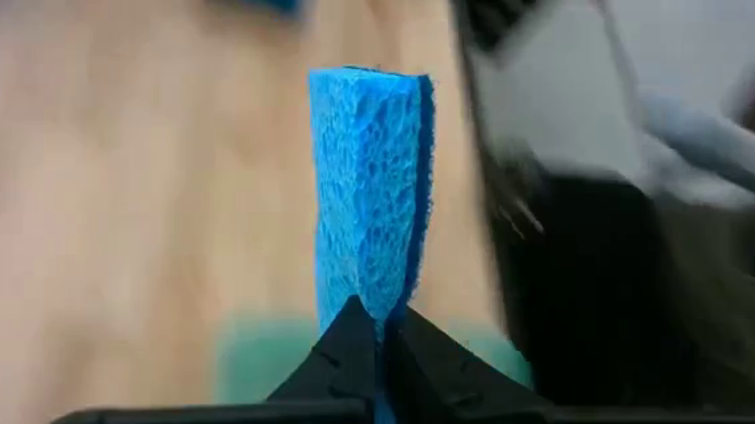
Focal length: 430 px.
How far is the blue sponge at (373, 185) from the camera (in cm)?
9.2
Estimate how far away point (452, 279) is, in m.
0.36
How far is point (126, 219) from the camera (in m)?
0.29
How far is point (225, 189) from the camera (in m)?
0.33
